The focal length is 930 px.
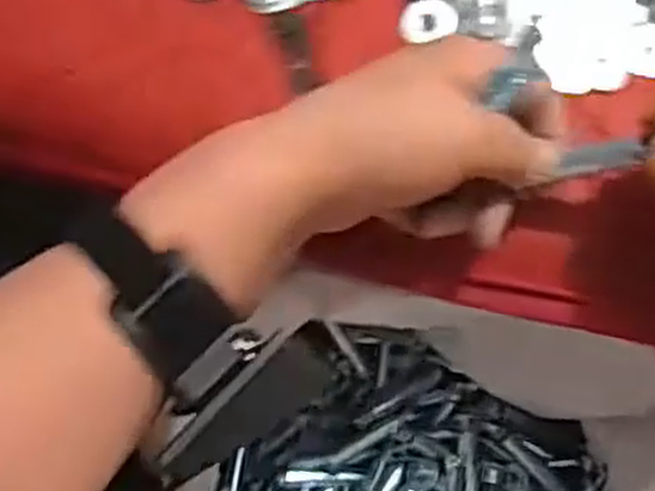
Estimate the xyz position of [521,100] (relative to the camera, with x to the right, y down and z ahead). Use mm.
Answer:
(79, -58, 392)

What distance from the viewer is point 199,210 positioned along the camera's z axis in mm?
336

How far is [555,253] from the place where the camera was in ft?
1.36

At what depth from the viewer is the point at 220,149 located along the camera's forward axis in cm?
34.6

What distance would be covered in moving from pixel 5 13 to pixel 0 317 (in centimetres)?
17.1

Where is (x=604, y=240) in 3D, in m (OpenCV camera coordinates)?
(0.121, -0.001, 0.411)

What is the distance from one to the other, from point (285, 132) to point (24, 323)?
0.11 metres

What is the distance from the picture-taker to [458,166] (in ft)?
1.16

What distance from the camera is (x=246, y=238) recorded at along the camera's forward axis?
0.34m

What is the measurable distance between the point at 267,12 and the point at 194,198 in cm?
13.5

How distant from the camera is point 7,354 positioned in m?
0.32

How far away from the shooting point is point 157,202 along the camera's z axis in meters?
0.34

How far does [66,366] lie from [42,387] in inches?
0.42

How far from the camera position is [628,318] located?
41.3 centimetres

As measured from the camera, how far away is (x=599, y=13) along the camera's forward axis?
0.44 meters

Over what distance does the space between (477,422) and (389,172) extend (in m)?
0.26

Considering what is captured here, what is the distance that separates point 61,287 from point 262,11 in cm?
17.8

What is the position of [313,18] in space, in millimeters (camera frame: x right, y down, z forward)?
(-6, -100, 436)
